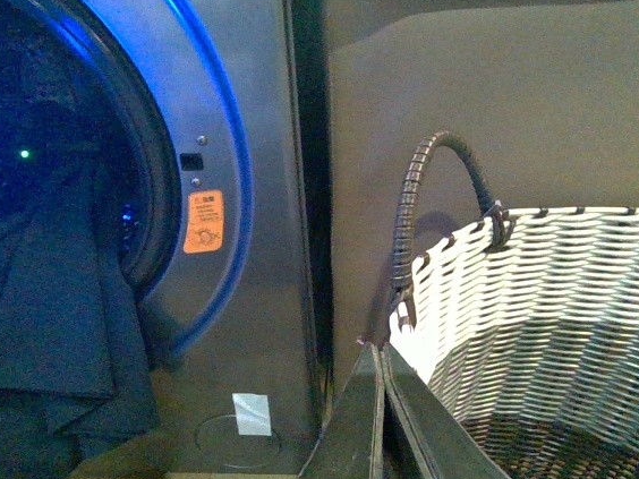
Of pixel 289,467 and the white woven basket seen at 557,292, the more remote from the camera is pixel 289,467.
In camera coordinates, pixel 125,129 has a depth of 39 cm.
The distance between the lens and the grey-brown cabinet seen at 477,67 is 35 cm.
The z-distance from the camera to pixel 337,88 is 38 cm.
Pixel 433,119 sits 38 cm from the camera.
